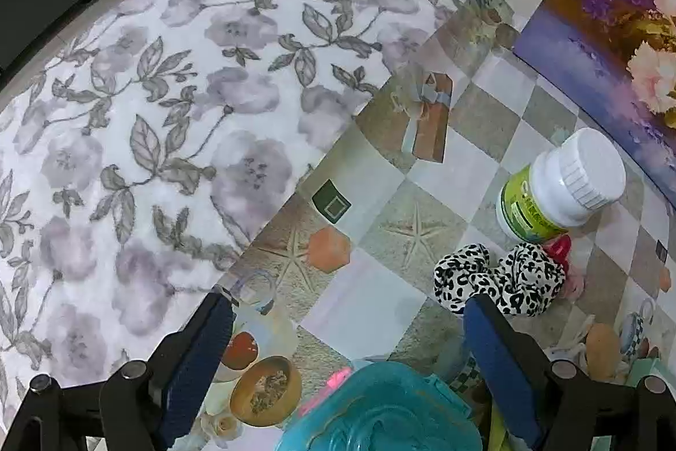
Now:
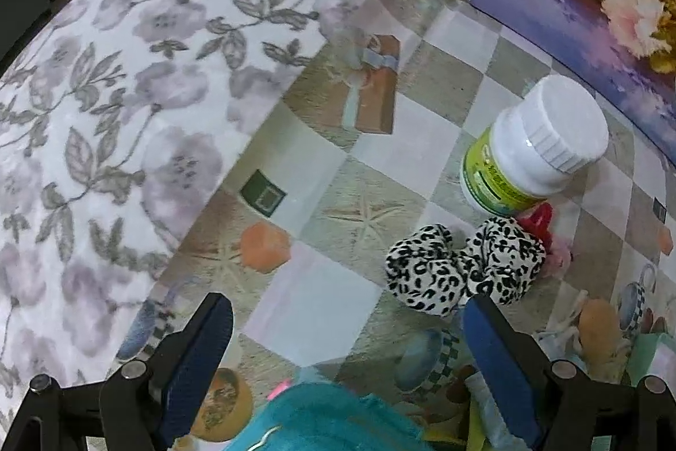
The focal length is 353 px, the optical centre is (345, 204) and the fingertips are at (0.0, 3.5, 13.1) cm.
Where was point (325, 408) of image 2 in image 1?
[398, 381]
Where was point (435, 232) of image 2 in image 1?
[477, 249]
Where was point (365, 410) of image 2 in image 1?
[429, 386]
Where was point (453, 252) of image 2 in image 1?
[489, 269]
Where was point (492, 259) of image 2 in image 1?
[521, 277]
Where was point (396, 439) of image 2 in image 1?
[452, 414]
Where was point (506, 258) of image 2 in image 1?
[533, 277]
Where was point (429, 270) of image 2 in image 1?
[470, 281]
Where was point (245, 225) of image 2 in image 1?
[314, 228]
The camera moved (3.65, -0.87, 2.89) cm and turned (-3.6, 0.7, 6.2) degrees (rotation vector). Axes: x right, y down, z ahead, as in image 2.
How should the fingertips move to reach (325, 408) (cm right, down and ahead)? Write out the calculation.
Same point in image 1: (398, 381)
Lens distortion: too large to triangulate
Depth ≈ 11.2 cm
Right of the camera ≈ -0.7 cm
Down from the camera ≈ 7.3 cm
From the fingertips = (right, down, depth) - fingertips = (-0.7, 7.3, 11.2) - (0.0, 3.5, 13.1) = (-0.7, 3.8, -1.9) cm
If I closed now, would that point be between the fingertips? no
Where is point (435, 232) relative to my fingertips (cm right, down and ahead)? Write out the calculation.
Same point in image 1: (477, 249)
Lens distortion: too large to triangulate
Depth ≈ 19.6 cm
Right of the camera = (x - centre x) · depth / focal length = (435 - 345) · 19.6 / 353 = 5.0 cm
Down from the camera = (y - centre y) · depth / focal length = (232 - 204) · 19.6 / 353 = 1.6 cm
From the fingertips = (right, down, depth) - fingertips = (5.0, 1.6, 19.6) - (0.0, 3.5, 13.1) = (5.0, -1.9, 6.5) cm
If I closed now, would that point be between the fingertips? no
